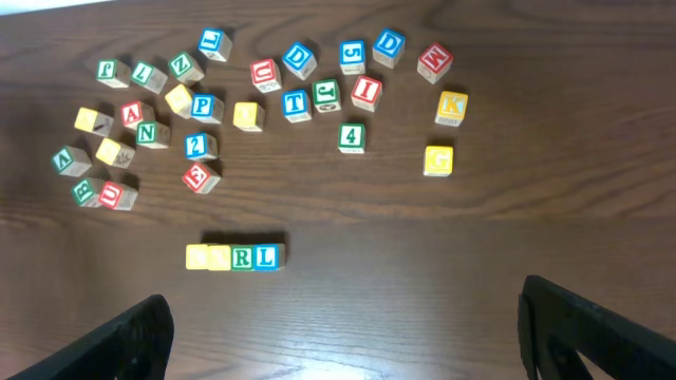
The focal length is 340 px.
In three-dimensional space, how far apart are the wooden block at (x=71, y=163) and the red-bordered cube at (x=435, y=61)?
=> Approximately 20 inches.
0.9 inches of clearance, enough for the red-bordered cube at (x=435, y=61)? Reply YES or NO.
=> NO.
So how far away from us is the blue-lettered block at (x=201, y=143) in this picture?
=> Approximately 18 inches.
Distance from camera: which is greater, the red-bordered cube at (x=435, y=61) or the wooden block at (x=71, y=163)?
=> The wooden block.
